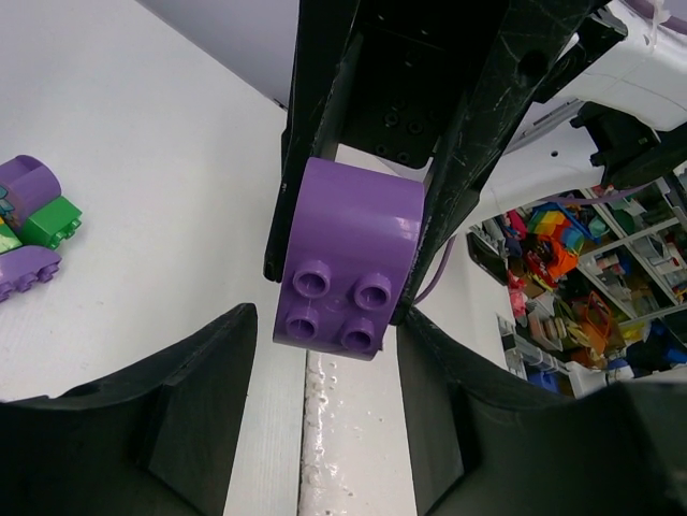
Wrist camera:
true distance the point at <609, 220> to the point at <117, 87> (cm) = 356
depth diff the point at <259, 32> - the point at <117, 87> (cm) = 16
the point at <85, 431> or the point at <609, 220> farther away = point at <609, 220>
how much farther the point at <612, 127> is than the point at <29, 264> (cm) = 12
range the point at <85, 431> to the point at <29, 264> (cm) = 30
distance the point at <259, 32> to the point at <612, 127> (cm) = 48
